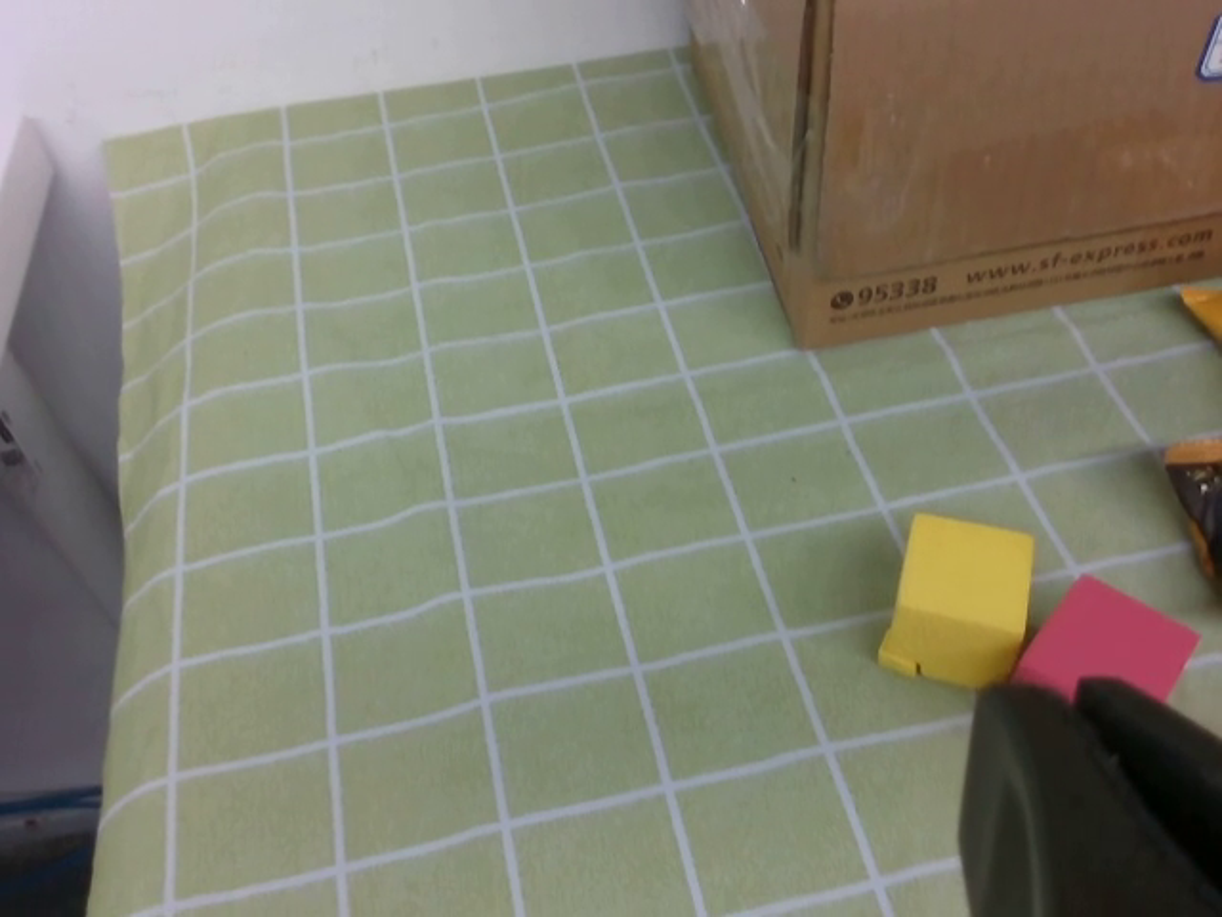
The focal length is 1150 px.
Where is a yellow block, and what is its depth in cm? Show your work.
Location: (957, 631)
Edge pixels: (944, 679), (976, 524)
Apparent size = sqrt((976 - 944)**2 + (679 - 524)**2) = 158 px
Real size ~ 5.0 cm
Depth = focal length * real size / apparent size = 1150 * 5.0 / 158 = 36.4 cm
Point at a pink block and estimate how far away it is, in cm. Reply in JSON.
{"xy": [1100, 631], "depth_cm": 33.3}
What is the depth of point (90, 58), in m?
0.572
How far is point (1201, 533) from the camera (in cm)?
38.0
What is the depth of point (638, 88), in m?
0.595
